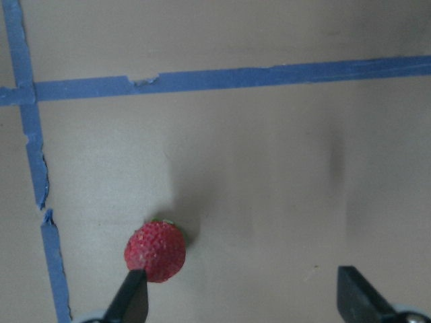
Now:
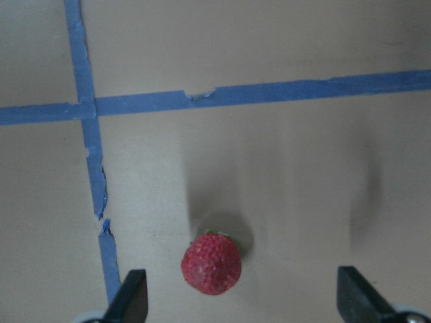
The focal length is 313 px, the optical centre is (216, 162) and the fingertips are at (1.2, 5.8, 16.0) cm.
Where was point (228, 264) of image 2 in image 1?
[171, 251]
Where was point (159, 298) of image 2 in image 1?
[105, 288]
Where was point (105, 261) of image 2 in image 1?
[48, 252]
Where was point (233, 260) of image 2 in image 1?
[176, 247]
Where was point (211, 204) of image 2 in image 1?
[156, 193]
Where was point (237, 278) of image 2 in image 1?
[180, 265]
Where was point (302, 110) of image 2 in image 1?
[246, 98]
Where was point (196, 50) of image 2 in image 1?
[138, 35]
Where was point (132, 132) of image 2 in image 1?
[73, 118]
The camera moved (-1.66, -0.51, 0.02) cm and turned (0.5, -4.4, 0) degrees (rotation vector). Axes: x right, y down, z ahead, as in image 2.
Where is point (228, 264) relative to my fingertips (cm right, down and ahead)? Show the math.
Match in image 1: (171, 251)
Lens distortion: small
With the camera's turn undone = (171, 251) rotated by (-0.5, 4.4, 0) degrees = (195, 253)
Parallax in x = 195 - 228 = -33 px
Pixels from centre = 195 - 216 = -21 px
Depth = (focal length * move right - pixels from centre * move ahead) / parallax = (313 * (-1.66) - (-21) * 0.02) / (-33) = (-519.58 - (-0.42)) / (-33) = -519.16 / (-33) = 15.7 cm
Right of the camera = (x - centre x) * depth / focal length = (228 - 216) * 15.7 / 313 = 0.6 cm
Down from the camera = (y - centre y) * depth / focal length = (264 - 162) * 15.7 / 313 = 5.1 cm
Offset = (right, down, depth) - fingertips = (0.6, 5.1, 15.7) - (1.2, 5.8, 16.0) = (-0.6, -0.7, -0.3) cm
Between the fingers? yes
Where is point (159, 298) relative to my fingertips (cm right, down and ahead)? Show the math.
Match in image 1: (105, 288)
Lens distortion: small
With the camera's turn undone = (105, 288) rotated by (-0.5, 4.4, 0) degrees = (131, 288)
Parallax in x = 131 - 159 = -28 px
Pixels from centre = 131 - 216 = -85 px
Depth = (focal length * move right - pixels from centre * move ahead) / parallax = (313 * (-1.66) - (-85) * 0.02) / (-28) = (-519.58 - (-1.7)) / (-28) = -517.88 / (-28) = 18.5 cm
Right of the camera = (x - centre x) * depth / focal length = (159 - 216) * 18.5 / 313 = -3.4 cm
Down from the camera = (y - centre y) * depth / focal length = (298 - 162) * 18.5 / 313 = 8.0 cm
Offset = (right, down, depth) - fingertips = (-3.4, 8.0, 18.5) - (1.2, 5.8, 16.0) = (-4.6, 2.2, 2.5) cm
Between the fingers? no
